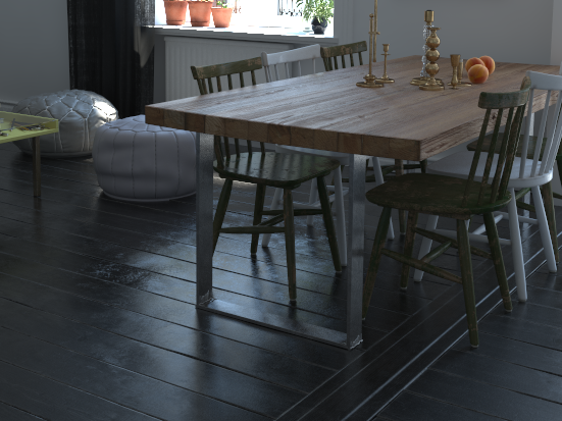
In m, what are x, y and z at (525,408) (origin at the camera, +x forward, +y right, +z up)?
(2.57, 0.67, -0.53)

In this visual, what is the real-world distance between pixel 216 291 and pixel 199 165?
0.55 m

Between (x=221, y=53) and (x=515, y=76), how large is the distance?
236 cm

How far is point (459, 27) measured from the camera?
487 centimetres

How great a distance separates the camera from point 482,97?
2.69m

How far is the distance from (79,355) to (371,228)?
5.66 ft

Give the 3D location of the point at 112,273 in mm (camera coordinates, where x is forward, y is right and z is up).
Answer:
(3565, -658, -242)

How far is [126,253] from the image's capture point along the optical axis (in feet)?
12.5

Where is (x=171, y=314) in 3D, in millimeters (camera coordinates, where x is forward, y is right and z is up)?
(3169, -377, -353)

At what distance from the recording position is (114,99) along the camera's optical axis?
622 cm

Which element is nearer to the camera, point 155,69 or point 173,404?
point 173,404

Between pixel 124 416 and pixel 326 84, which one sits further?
pixel 326 84

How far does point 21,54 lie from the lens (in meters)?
6.80

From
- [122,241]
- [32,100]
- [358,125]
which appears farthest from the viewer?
[32,100]

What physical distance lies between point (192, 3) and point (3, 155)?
1605 mm

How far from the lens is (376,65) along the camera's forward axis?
4317 mm

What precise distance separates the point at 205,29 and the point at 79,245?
2.41 metres

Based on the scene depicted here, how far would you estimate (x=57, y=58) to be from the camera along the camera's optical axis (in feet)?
21.6

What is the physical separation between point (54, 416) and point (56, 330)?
57 cm

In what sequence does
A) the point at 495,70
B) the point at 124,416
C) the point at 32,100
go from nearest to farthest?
the point at 124,416
the point at 495,70
the point at 32,100

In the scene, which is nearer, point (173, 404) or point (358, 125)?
point (173, 404)

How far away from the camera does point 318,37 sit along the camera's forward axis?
532cm

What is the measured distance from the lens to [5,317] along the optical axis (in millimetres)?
3114
